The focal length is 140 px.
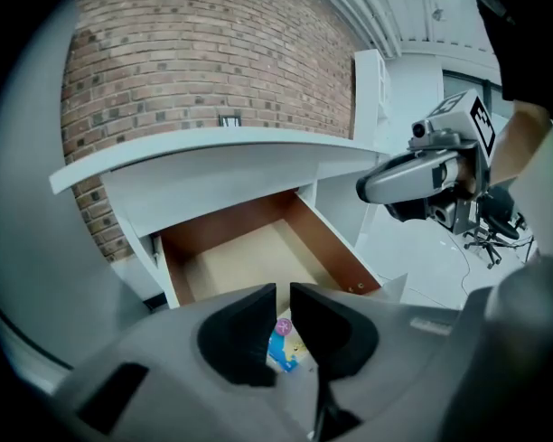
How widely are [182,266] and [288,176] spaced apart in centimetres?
27.3

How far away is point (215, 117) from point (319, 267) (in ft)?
2.49

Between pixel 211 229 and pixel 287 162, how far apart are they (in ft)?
0.60

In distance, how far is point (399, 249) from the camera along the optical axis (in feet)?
3.57

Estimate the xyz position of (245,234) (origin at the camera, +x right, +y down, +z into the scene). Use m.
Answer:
(-0.077, 0.033, 0.332)

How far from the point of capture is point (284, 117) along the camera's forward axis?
2.492 feet

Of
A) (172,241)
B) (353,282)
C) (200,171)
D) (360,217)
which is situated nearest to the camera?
(200,171)

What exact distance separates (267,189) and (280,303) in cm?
22.2

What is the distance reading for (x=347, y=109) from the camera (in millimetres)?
1129

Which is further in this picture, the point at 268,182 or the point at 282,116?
the point at 282,116

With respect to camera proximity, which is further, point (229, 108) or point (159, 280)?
point (229, 108)

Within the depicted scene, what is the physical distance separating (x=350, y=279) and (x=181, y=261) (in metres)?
0.36

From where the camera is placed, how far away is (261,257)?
0.31 metres

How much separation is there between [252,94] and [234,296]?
2.920 feet

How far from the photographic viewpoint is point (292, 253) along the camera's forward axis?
0.33 m

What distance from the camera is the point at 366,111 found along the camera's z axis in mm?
1039

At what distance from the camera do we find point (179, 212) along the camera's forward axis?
0.14 meters

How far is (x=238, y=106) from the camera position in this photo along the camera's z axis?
0.57 m

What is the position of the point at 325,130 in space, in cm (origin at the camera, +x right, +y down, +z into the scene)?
(43.7, -81.2, 104.8)

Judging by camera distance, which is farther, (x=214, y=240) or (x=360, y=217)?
(x=360, y=217)

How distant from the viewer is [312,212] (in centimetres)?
29.6

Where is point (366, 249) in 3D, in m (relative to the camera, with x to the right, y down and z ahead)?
(0.882, 0.289, 1.184)

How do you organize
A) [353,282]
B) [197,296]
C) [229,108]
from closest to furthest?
1. [197,296]
2. [353,282]
3. [229,108]
